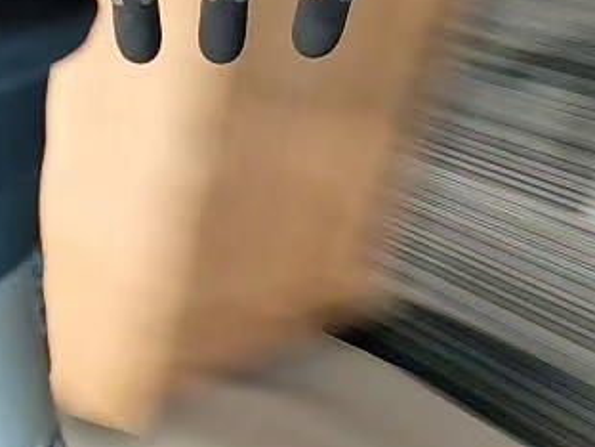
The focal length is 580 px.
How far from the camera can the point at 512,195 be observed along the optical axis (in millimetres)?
669

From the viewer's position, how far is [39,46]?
0.192 feet

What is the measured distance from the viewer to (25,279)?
98mm

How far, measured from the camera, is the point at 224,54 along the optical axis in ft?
0.590

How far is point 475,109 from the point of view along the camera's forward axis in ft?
2.229

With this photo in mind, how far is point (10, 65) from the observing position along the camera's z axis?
0.057 m

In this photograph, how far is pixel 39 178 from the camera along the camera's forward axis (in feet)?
0.259

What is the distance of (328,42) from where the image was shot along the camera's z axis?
0.182 meters
